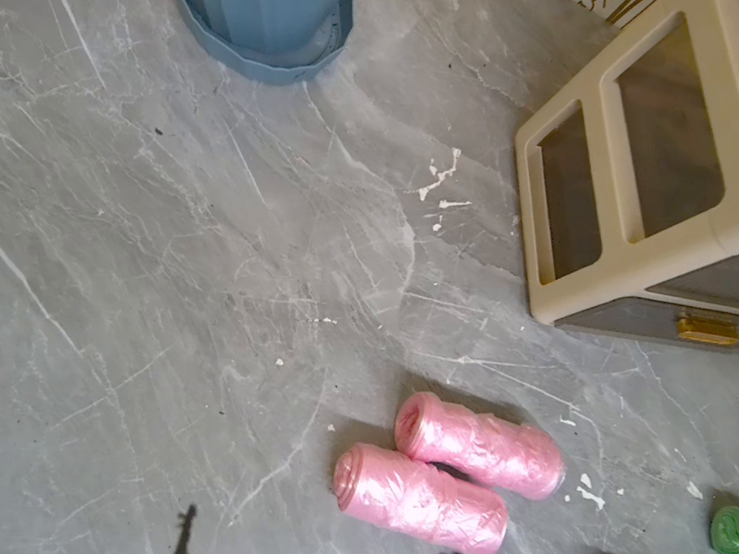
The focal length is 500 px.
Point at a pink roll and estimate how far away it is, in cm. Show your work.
Position in the image: (391, 491)
Opposite edges: (334, 471), (505, 528)
Span in the image = sqrt((505 - 334)**2 + (528 - 471)**2) = 180 px
Actual span ~ 10.3 cm
Distance from the camera = focal length * actual span / span in the image = 500 * 10.3 / 180 = 28.6 cm
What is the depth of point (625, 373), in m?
0.386
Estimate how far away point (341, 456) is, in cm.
29.1
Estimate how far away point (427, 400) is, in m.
0.294
